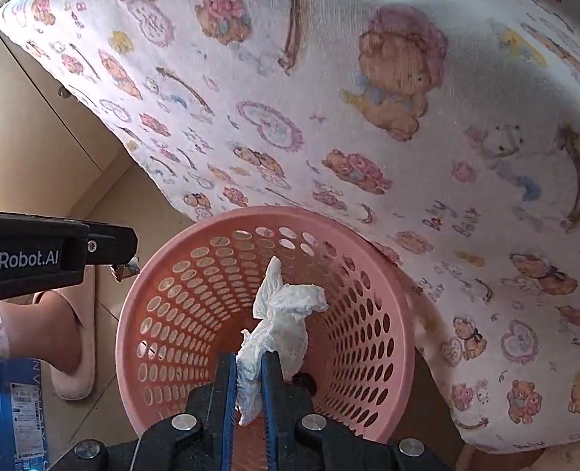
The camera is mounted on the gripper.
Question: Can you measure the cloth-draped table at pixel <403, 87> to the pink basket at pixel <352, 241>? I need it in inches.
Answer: 7.6 inches

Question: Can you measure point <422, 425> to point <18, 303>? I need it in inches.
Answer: 28.3 inches

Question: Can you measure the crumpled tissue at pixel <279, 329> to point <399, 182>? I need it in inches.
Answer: 3.1 inches

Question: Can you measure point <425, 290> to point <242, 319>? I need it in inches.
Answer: 10.8 inches

